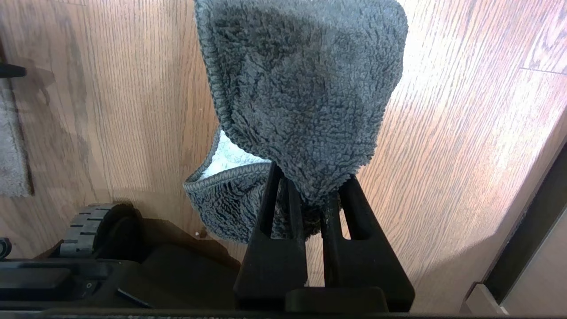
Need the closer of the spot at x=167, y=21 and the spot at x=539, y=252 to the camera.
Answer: It looks like the spot at x=167, y=21 is nearer.
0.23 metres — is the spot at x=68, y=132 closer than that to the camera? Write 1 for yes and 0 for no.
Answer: 0
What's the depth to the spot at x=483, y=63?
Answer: That's 0.394 metres.
